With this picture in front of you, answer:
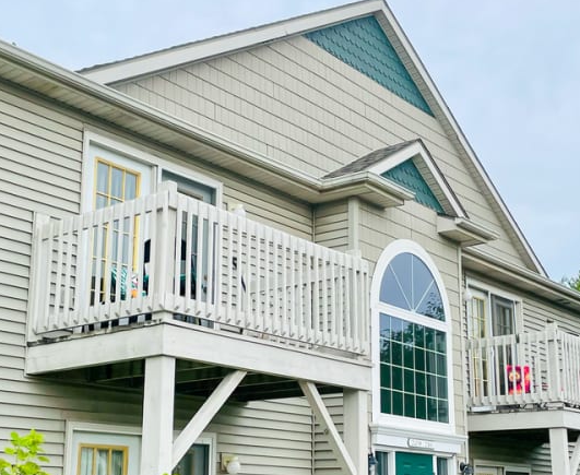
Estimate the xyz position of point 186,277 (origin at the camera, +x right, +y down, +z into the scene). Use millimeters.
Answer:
(-876, 343, 7667)

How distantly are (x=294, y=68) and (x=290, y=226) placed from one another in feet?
9.50

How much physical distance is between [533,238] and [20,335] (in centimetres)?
7273

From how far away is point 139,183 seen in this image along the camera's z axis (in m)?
9.42

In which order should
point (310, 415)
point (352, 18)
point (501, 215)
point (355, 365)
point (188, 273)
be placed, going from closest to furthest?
point (188, 273) → point (355, 365) → point (310, 415) → point (352, 18) → point (501, 215)

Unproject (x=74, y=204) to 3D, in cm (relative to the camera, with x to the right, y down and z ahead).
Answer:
(-204, -31, 864)

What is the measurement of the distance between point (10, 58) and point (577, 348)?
9.79 m

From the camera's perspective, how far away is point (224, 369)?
826cm

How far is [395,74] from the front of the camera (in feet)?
51.2

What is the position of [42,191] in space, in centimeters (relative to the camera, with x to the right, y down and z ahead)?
(-227, -42, 836)

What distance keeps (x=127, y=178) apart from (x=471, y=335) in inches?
286

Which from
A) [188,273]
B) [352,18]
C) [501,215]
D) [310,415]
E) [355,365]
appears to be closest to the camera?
[188,273]

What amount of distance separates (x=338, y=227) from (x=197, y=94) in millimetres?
2381

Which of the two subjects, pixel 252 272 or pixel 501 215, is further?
pixel 501 215

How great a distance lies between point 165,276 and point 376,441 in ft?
14.6

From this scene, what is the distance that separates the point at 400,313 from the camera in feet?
37.9

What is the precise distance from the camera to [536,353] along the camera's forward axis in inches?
547

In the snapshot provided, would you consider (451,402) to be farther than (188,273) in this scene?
Yes

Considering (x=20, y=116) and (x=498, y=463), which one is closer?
(x=20, y=116)

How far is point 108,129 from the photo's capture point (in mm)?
9117

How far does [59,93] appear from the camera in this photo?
8.55 meters

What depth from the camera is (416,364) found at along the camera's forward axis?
11715 millimetres

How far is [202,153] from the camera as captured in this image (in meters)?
9.95
